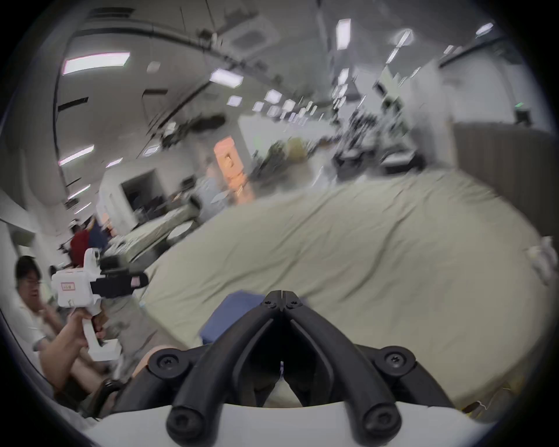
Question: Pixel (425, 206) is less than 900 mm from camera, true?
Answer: Yes

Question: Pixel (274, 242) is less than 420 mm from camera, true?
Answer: No

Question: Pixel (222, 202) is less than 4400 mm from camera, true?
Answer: Yes

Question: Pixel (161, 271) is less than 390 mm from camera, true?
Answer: No

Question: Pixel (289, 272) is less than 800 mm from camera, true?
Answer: Yes

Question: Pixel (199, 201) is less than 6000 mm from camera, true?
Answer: Yes

